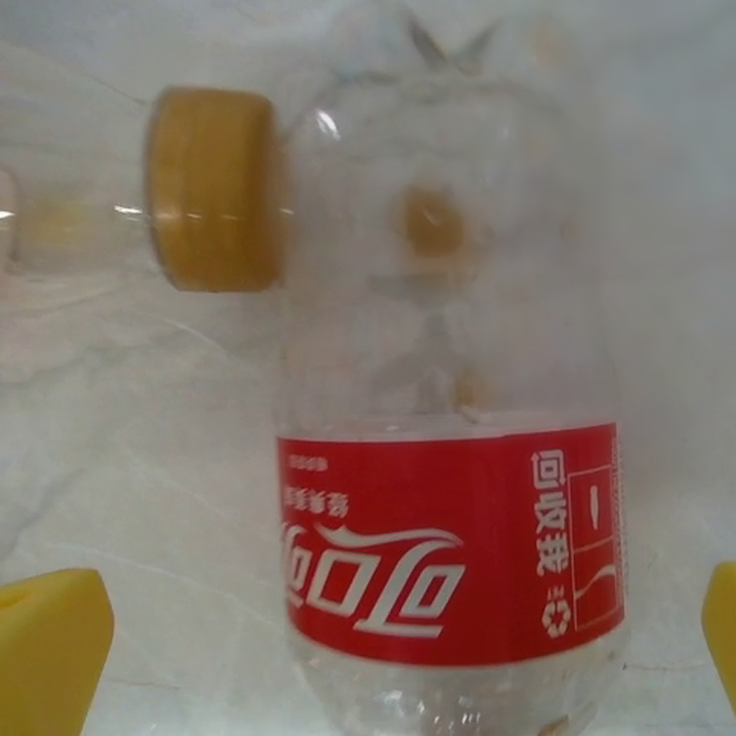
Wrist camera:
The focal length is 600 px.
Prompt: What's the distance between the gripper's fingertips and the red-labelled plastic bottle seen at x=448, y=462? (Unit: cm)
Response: 2.6 cm.

